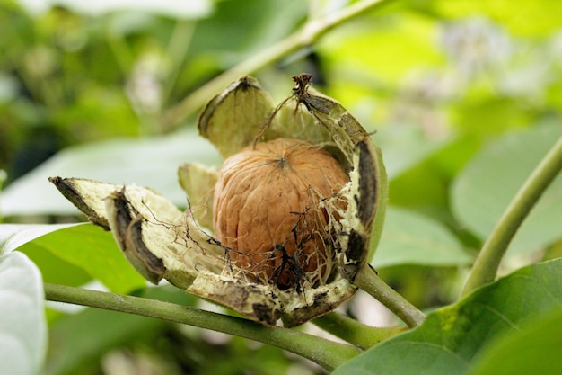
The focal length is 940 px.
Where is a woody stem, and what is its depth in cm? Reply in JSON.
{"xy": [388, 297], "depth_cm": 22.8}
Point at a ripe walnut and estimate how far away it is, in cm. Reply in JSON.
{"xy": [279, 212], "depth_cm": 24.4}
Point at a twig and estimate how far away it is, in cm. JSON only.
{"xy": [211, 321], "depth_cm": 22.6}
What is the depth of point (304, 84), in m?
0.237
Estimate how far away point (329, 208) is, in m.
0.242
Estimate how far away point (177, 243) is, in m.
0.248
